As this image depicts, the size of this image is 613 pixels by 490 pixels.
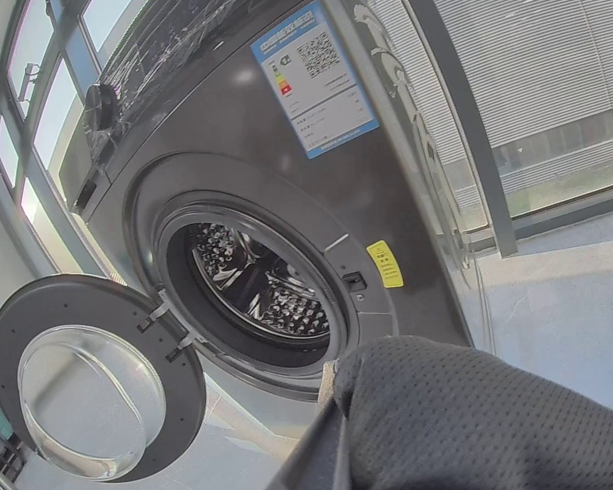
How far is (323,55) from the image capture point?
19.0 centimetres

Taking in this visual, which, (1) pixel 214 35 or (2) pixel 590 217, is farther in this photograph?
(2) pixel 590 217

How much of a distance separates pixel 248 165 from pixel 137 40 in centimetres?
19.0

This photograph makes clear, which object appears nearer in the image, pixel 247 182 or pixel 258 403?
pixel 247 182

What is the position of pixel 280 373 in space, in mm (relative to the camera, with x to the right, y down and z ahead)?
(-51, 228, 482)

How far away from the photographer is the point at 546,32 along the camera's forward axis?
0.532 meters

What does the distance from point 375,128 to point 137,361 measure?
547 millimetres

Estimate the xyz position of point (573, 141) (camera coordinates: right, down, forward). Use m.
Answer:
(0.884, -0.359, 0.656)

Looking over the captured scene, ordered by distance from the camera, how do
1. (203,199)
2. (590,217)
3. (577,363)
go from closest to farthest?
1. (203,199)
2. (577,363)
3. (590,217)

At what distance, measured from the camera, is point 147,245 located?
17.59 inches

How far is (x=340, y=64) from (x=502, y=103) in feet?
2.838

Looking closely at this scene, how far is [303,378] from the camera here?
0.463 metres

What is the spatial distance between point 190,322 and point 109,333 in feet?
0.497

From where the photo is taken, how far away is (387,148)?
209 mm

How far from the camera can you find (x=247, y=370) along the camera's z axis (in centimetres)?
54.5

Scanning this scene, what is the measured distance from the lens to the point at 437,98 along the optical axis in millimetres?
743

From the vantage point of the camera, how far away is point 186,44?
219 mm

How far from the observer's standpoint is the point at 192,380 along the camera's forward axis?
516 millimetres

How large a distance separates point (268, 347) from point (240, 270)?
0.287m

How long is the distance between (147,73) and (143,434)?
0.540 meters

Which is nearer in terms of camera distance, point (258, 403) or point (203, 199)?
point (203, 199)

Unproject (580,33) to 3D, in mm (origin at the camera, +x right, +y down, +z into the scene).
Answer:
(808, -671, 475)

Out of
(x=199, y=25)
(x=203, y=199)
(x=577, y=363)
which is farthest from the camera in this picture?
(x=577, y=363)
